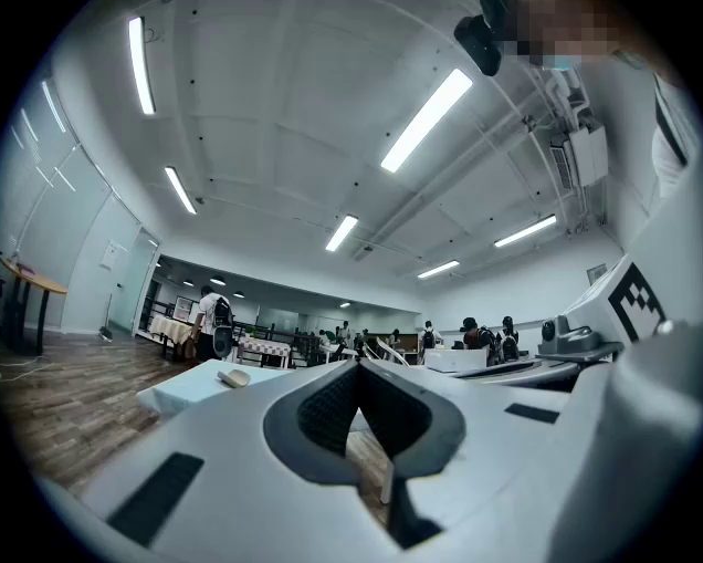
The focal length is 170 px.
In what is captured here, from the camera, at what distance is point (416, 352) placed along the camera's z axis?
5377 mm

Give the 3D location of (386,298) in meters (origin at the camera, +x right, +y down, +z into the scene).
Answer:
(1.070, 0.513, 5.054)

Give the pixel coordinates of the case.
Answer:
[234, 378]

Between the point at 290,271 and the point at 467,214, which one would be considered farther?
the point at 290,271

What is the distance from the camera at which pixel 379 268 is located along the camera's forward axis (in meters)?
5.240

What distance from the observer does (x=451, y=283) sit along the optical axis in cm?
480.8

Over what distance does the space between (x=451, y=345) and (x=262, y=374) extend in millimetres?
5040

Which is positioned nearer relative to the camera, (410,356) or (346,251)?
(346,251)

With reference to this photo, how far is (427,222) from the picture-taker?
3170 millimetres

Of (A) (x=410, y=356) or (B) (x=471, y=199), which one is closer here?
(B) (x=471, y=199)

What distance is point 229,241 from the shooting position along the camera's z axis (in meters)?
3.575

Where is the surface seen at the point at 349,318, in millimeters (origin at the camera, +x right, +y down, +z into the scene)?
(-59, 1279, 5753)

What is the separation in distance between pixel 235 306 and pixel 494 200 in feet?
27.042

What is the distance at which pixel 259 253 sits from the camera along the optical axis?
384.3 cm

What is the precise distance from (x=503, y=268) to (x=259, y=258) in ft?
20.792

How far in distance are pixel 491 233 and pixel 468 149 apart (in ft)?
7.083

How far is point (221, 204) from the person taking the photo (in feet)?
10.777

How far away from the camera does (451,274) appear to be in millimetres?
4321
